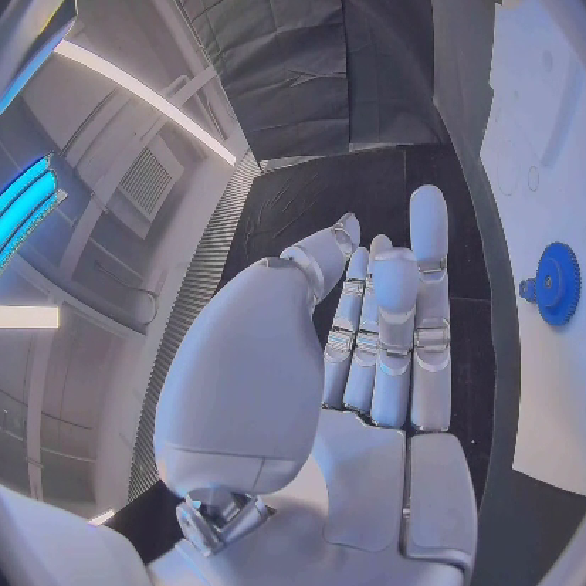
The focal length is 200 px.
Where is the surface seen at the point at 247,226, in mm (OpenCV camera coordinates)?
(-296, -346, 1206)

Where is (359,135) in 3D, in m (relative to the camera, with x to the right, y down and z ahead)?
(0.389, -0.760, 0.967)

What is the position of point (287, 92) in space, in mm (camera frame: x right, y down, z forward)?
(-46, -933, 897)

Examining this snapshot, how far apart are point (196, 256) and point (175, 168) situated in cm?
105.0

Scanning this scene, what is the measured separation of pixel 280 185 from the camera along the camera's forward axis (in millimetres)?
1218

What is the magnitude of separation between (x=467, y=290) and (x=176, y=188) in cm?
252.5

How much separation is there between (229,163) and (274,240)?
3.738ft

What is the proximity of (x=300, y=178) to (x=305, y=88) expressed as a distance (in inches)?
17.65

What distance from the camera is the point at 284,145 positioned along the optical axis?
117.1 cm

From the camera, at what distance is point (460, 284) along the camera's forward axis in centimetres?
59.3

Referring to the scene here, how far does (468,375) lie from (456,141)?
2.031 feet

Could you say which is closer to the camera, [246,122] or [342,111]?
[342,111]

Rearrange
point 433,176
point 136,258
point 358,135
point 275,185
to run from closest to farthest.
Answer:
1. point 433,176
2. point 358,135
3. point 275,185
4. point 136,258

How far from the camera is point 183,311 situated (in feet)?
4.171

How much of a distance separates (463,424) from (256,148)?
1682 mm

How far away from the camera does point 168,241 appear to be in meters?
1.626

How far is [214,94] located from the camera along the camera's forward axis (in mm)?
1906

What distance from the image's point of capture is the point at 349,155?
3.446 feet

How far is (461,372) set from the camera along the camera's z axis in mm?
508

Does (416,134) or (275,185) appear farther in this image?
(275,185)

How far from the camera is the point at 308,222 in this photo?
3.255 ft

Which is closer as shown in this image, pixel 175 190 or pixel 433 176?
pixel 433 176

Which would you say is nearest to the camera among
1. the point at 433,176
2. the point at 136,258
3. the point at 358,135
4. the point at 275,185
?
the point at 433,176
